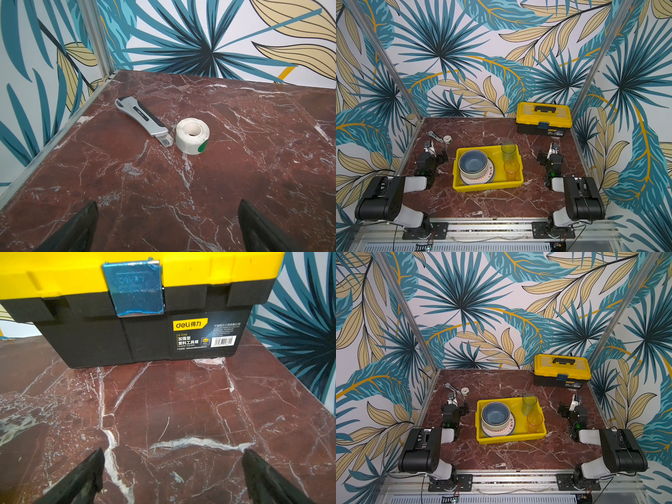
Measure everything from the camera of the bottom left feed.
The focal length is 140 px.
My fingers need to get to the yellow-and-black toolbox at (126, 306). Left or right, up or down, forward or back, by how much each? Report lengths in inches.

left by 2.2, up by 3.1 and forward by 5.6

